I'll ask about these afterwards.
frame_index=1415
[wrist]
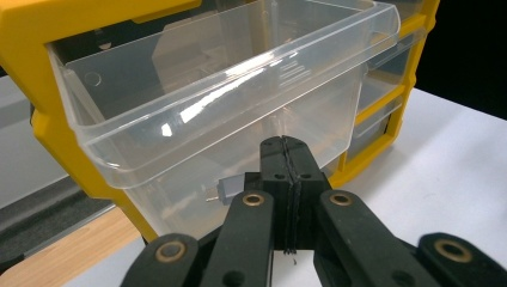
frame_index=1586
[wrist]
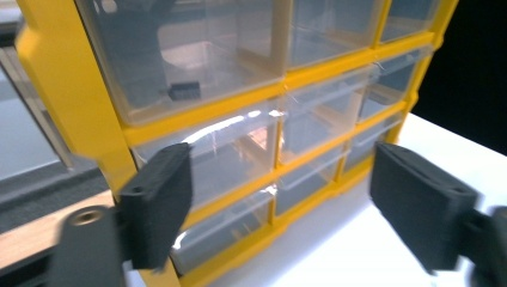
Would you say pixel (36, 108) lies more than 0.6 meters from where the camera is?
Yes.
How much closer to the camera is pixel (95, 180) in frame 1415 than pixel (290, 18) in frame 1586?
0.029 meters.
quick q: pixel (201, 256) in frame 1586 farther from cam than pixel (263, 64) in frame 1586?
Yes.
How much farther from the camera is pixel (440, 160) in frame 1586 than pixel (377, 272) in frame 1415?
0.401 meters.
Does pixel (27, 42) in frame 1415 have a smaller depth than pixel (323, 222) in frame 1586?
Yes.
